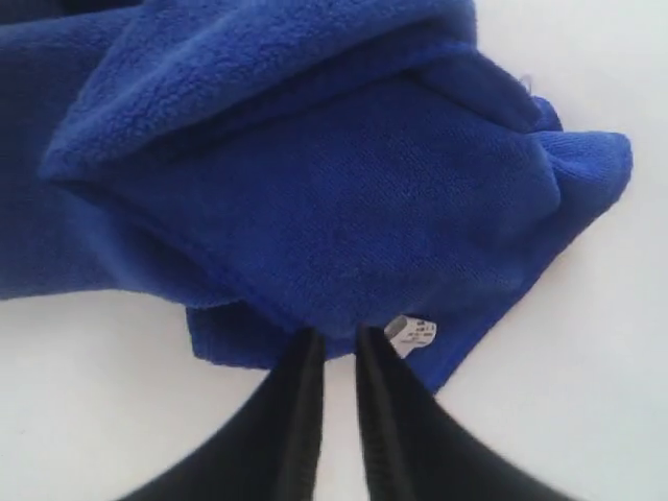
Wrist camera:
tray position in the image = not found
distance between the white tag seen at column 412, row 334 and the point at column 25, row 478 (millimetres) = 145
